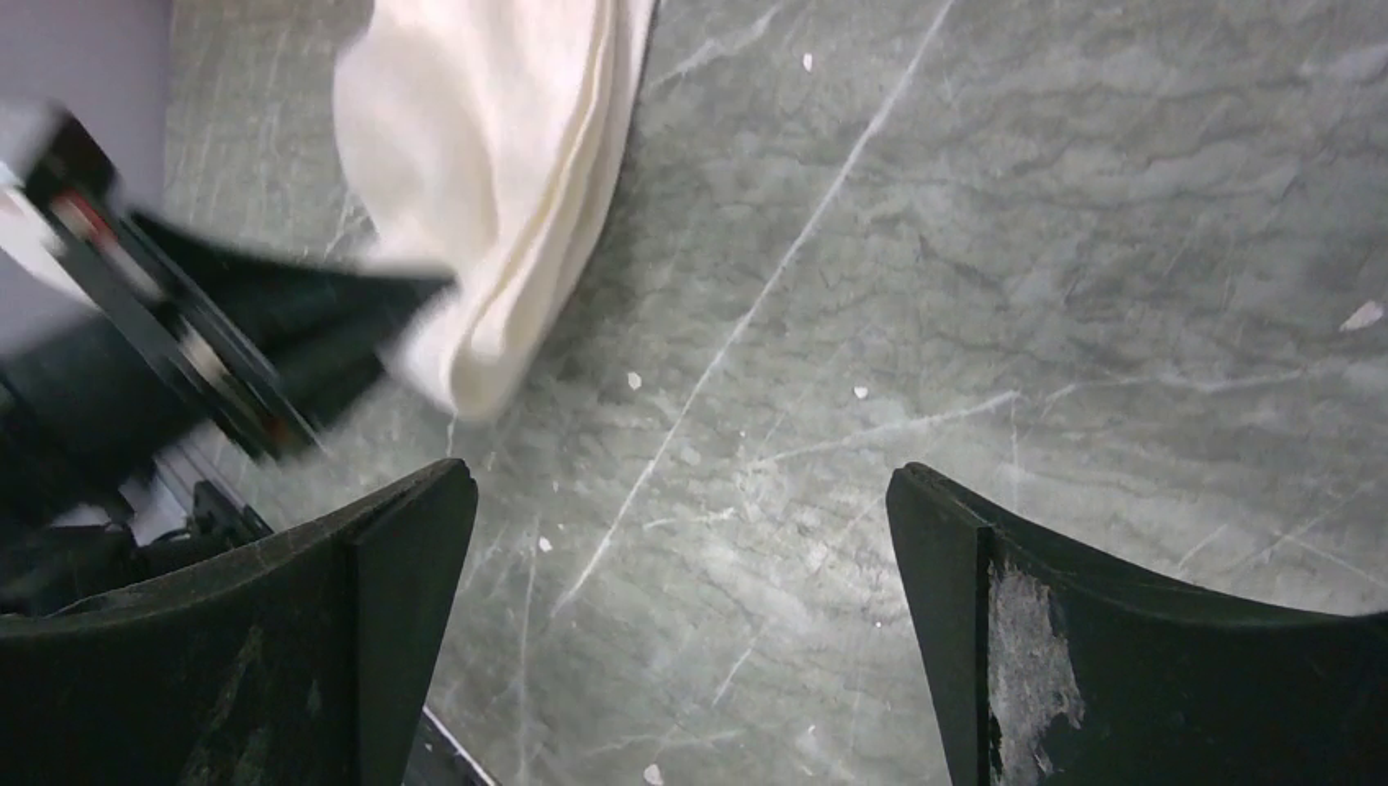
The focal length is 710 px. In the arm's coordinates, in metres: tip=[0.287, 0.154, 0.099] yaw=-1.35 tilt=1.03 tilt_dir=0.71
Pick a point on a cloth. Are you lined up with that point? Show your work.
Cloth: pixel (483, 85)
Spot straight below the gripper: (872, 446)
Offset right in the image ≈ -0.155 m
Offset up in the image ≈ 0.141 m
Image right, in the arm's axes = (cos(yaw), sin(yaw)) = (cos(-1.35), sin(-1.35)) = (0.219, -0.976)
Image up, in the arm's axes = (-sin(yaw), cos(yaw)) = (0.976, 0.219)
Move = offset right · image right + offset up · image up = -0.155 · (0.219, -0.976) + 0.141 · (0.976, 0.219) = (0.104, 0.182) m
New position = tip + move = (0.287, 0.154) + (0.104, 0.182) = (0.391, 0.336) m
Length of the move = √(0.104² + 0.182²) = 0.210 m
Lined up (within 0.02 m)? 0.210 ≥ 0.02, so no
